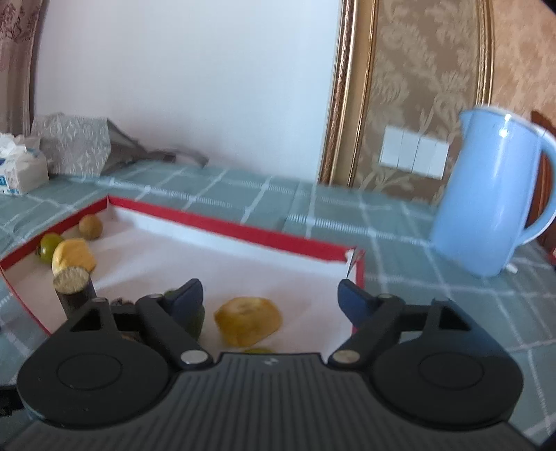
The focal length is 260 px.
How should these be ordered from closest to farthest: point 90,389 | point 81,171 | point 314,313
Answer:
1. point 90,389
2. point 314,313
3. point 81,171

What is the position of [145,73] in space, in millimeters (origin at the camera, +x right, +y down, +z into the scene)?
(-374, -443, 627)

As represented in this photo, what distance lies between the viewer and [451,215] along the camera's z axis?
1.026 feet

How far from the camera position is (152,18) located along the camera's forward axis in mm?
545

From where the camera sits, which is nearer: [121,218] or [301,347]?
[301,347]

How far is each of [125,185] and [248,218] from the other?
0.247 metres

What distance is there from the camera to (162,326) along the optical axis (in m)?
0.069

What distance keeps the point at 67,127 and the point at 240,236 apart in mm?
474

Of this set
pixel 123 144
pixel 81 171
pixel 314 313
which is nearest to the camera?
pixel 314 313

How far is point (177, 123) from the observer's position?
0.681 metres

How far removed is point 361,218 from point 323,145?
0.744 ft

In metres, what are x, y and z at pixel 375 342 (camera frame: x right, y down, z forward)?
(0.030, 0.034, 0.062)

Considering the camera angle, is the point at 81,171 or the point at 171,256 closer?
the point at 171,256

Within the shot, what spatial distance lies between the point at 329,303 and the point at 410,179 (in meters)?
0.470

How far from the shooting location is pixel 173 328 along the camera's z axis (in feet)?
0.225

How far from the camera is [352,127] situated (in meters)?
0.522

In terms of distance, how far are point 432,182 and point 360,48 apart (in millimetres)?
358

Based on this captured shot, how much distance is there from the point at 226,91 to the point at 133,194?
40.0 cm

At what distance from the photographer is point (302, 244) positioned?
252 mm

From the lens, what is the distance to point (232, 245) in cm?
26.8

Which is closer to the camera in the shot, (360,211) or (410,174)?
(360,211)

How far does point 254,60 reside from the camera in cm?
57.8

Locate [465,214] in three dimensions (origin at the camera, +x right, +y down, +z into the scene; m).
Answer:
(0.275, -0.008, 0.288)
